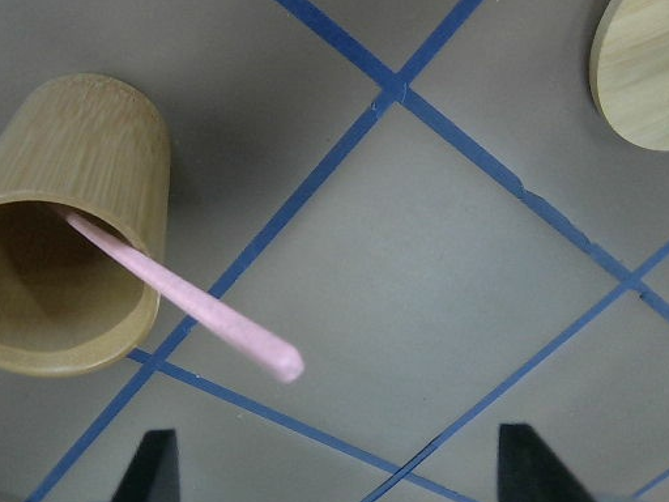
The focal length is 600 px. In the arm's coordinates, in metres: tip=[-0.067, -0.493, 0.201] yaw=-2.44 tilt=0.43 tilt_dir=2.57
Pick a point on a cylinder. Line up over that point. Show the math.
Cylinder: at (18, 289)
Where the gripper would land: (262, 157)
Gap right in the image ≈ -0.115 m
Gap up in the image ≈ -0.020 m
Image right, in the arm's axes = (cos(yaw), sin(yaw)) = (cos(-2.44), sin(-2.44)) = (-0.764, -0.645)
Image up, in the arm's axes = (-sin(yaw), cos(yaw)) = (0.645, -0.764)
Move = gap right · image right + gap up · image up = -0.115 · (-0.764, -0.645) + (-0.020) · (0.645, -0.764) = (0.075, 0.089) m
New position = tip + move = (-0.067, -0.493) + (0.075, 0.089) = (0.008, -0.404) m
Distance to move = √(0.075² + 0.089²) = 0.116 m
Lined up already (within 0.02 m)? 0.116 ≥ 0.02, so no
